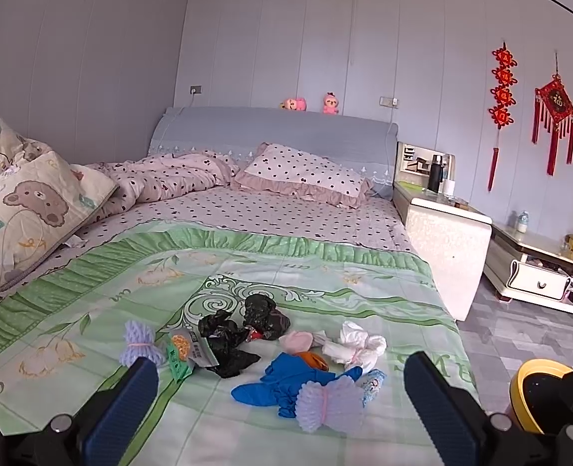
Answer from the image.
- Estimate the real-world distance between pixel (531, 299) and pixel (394, 47).
- about 2.25 m
- Estimate the real-world distance between pixel (516, 266) and pixel (96, 80).
- about 3.20 m
- Estimate the real-world distance between pixel (513, 135) and pixel (50, 192).
- about 3.09 m
